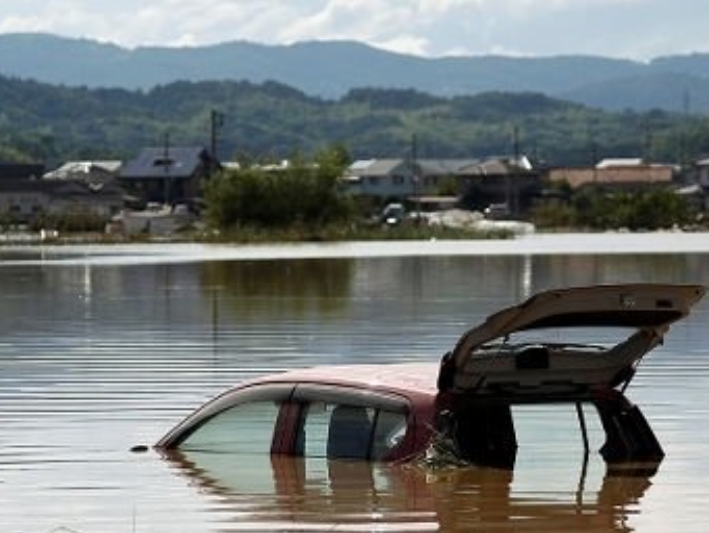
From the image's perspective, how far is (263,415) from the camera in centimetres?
1985

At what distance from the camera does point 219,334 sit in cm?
4192

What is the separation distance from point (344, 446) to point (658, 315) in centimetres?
258

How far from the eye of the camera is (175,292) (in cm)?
6241

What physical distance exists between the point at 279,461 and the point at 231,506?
1.71 meters

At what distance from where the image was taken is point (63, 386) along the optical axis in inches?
1200

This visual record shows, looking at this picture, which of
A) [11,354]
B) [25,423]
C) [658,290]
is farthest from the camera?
[11,354]

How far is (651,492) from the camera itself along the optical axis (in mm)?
18142

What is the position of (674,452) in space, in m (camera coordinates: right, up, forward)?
(2.74, -1.59, 21.12)

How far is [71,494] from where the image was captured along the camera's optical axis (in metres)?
19.0

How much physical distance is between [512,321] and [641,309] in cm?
115

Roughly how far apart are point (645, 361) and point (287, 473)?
1450 centimetres

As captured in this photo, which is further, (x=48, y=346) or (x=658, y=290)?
(x=48, y=346)

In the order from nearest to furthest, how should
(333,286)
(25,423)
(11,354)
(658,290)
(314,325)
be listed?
(658,290) < (25,423) < (11,354) < (314,325) < (333,286)

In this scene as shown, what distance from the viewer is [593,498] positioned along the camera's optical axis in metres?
17.6

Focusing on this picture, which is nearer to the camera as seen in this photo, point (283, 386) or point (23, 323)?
point (283, 386)

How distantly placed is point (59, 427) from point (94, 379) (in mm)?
6837

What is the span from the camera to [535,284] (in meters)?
65.2

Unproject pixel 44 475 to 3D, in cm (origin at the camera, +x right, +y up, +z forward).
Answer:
(-251, -169, 2023)

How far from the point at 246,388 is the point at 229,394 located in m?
0.42

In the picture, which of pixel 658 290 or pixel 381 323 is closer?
pixel 658 290

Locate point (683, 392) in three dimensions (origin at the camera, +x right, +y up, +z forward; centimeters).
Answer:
(369, -141, 2779)

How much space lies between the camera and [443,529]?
16.3m
